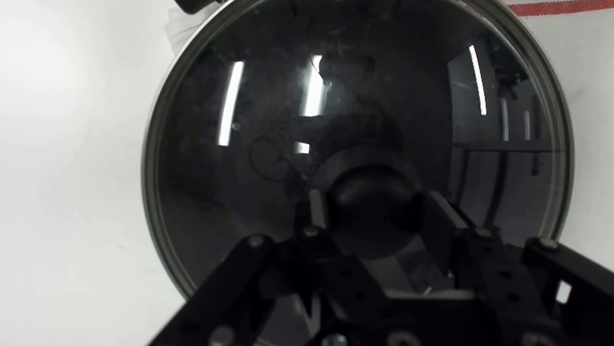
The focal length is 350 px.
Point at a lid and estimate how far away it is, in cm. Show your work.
Position in the image: (397, 89)
Edges: (144, 149), (571, 142)
Size in pixels = sqrt((571 - 144)^2 + (149 - 142)^2) = 427 px
True size ≈ 25.0 cm
Distance from the camera = focal length * true size / size in pixels = 350 * 25.0 / 427 = 20.5 cm
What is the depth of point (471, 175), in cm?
21.5
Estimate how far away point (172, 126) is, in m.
0.212
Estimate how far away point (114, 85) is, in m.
0.311
